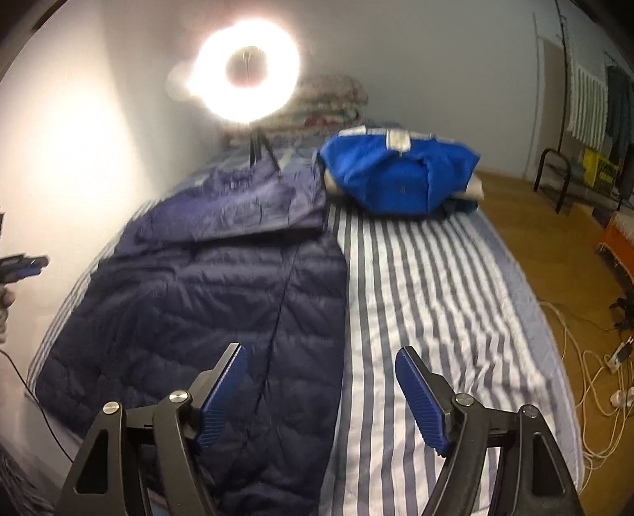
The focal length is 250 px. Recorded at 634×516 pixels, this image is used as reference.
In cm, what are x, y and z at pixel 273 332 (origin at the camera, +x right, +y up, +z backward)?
(-5.0, -8.4, -27.8)

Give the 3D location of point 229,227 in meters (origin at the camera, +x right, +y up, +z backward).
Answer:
(-0.159, 0.056, -0.443)

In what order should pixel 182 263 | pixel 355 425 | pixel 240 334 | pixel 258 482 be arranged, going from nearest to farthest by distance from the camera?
pixel 258 482
pixel 355 425
pixel 240 334
pixel 182 263

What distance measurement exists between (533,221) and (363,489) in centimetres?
151.0

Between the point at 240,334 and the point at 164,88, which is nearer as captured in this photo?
the point at 240,334

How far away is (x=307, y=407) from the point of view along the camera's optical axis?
20.5 cm

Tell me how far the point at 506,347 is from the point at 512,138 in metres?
1.998

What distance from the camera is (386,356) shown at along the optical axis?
254 millimetres

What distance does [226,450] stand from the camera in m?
0.171

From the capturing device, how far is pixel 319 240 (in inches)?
15.03

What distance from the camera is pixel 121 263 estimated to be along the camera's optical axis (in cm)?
42.3

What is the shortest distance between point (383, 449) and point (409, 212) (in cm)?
36.8

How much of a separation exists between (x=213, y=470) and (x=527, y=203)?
1.835 metres

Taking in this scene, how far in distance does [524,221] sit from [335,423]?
1421 millimetres

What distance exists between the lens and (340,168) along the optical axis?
0.469 m

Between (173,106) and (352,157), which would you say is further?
(173,106)

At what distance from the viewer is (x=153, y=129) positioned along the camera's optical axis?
79.5cm

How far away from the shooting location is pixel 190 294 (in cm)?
30.8

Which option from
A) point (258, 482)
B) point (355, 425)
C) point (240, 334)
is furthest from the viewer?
point (240, 334)

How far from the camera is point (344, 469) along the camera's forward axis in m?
0.169

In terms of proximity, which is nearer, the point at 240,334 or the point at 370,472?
the point at 370,472

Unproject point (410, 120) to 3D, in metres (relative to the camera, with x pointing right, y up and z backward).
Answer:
(0.643, 0.967, -1.495)

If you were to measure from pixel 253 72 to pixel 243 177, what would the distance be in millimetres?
303
